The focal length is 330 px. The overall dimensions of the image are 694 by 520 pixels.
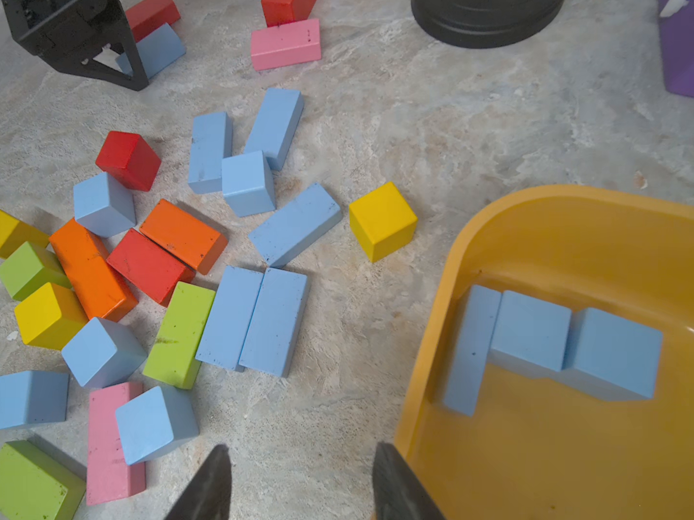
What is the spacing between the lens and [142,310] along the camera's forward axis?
22.1 centimetres

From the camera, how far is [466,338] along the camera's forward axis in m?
0.173

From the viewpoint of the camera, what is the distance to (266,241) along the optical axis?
0.217 metres

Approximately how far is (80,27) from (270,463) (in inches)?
12.47

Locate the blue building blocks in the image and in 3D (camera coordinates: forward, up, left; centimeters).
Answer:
(257, 323), at (19.8, -3.7, 5.7)

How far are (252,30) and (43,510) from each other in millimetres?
389

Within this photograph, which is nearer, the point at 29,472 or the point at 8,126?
the point at 29,472

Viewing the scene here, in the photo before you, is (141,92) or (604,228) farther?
(141,92)

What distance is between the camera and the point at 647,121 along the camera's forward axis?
247mm

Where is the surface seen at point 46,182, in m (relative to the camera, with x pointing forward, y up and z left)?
(0.270, 0.068, 0.279)

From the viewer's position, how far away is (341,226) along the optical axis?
0.234m

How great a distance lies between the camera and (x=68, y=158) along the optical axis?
0.915ft

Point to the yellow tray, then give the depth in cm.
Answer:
(606, 255), 18.4 cm

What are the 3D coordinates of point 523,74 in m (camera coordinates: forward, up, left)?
(0.269, 0.129, -0.129)

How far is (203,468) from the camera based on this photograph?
0.244 feet

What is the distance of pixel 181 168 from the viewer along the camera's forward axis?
10.42 inches

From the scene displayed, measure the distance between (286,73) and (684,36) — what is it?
0.274 meters

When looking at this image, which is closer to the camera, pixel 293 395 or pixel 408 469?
pixel 408 469

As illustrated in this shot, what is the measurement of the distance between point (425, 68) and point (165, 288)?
0.843 ft
